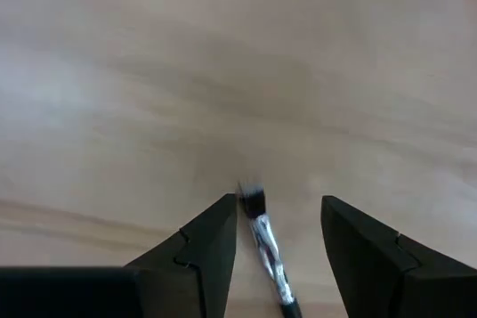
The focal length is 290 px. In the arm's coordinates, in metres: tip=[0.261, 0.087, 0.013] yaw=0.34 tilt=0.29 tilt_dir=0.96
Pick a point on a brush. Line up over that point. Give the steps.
Brush: at (250, 191)
Spot straight below the gripper: (268, 201)
Error right in the picture: about -0.008 m
Error up in the picture: about 0.004 m
Picture right, in the arm's axes = (cos(yaw), sin(yaw)) = (cos(0.34), sin(0.34)) = (0.943, 0.333)
Picture up, in the arm's axes = (-sin(yaw), cos(yaw)) = (-0.333, 0.943)
Move = error right * picture right + error up * picture up = -0.008 * (0.943, 0.333) + 0.004 * (-0.333, 0.943) = (-0.009, 0.001) m
Target = tip + move = (0.261, 0.087) + (-0.009, 0.001) = (0.252, 0.088) m
Distance to move = sqrt((-0.009)^2 + 0.001^2) = 0.009 m
Already lined up (within 0.02 m)? 0.009 < 0.02, so yes
